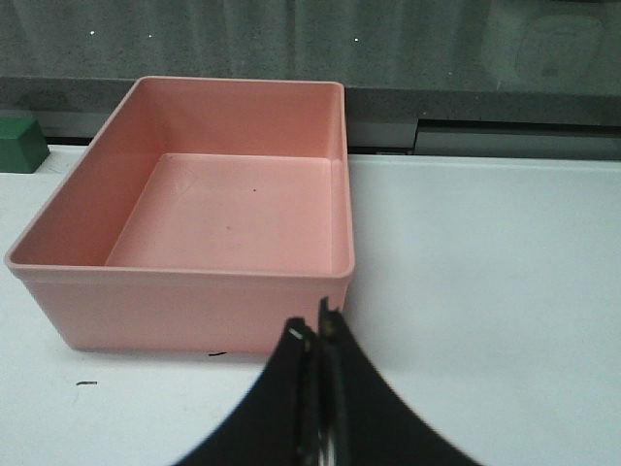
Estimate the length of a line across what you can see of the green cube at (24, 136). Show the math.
Actual span ≈ 6.5 cm
Edges: (24, 117), (24, 172)
Span in pixels = 172 − 117 = 55 px
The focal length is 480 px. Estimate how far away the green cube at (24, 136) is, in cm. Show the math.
Distance = focal length × actual span / span in pixels = 480 × 6.5 / 55 = 56.7 cm
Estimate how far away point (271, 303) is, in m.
0.337
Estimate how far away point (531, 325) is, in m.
0.416
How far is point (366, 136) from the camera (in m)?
0.626
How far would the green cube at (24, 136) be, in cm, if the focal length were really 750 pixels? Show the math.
Distance = focal length × actual span / span in pixels = 750 × 6.5 / 55 = 88.6 cm
